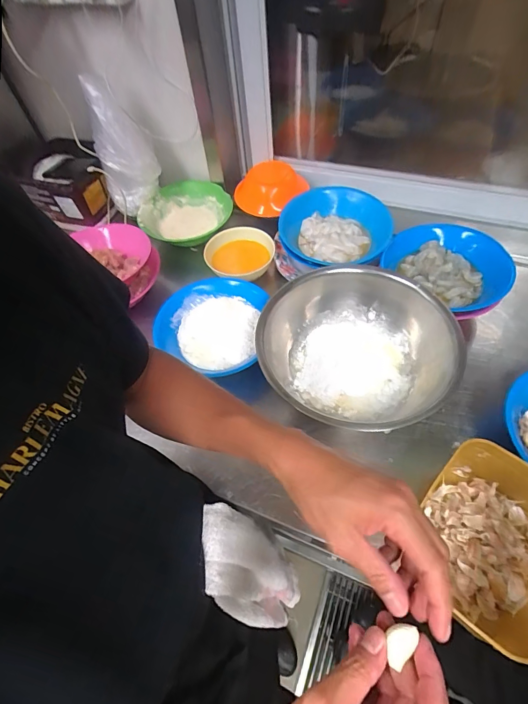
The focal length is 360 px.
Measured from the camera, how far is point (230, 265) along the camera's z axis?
2.669 ft

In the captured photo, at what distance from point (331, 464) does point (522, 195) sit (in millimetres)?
750

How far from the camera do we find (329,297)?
642 millimetres

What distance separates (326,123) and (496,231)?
0.447 m

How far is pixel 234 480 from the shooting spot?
1.785 ft

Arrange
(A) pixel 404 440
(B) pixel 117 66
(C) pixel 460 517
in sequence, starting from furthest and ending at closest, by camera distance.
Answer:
(B) pixel 117 66 → (A) pixel 404 440 → (C) pixel 460 517

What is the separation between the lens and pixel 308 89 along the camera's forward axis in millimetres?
719

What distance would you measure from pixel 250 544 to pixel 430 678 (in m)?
0.270

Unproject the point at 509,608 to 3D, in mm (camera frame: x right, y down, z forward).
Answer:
(289, 302, 429)

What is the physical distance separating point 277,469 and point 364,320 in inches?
16.33

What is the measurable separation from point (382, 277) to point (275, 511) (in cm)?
40.1

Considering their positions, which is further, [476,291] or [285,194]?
[285,194]

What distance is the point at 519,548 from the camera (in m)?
0.445

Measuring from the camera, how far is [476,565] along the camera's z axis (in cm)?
44.4

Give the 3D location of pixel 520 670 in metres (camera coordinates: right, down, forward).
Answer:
(0.365, 0.453, 0.518)

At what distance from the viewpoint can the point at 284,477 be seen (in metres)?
0.307

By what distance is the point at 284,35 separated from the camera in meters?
0.680

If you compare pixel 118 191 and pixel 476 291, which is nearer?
pixel 476 291

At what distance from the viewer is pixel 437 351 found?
22.07 inches

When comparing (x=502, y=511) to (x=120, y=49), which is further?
(x=120, y=49)

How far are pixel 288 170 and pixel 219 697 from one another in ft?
2.900

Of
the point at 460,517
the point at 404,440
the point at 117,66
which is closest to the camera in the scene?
the point at 460,517

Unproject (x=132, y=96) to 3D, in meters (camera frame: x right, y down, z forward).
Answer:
(-0.266, -0.515, 0.733)
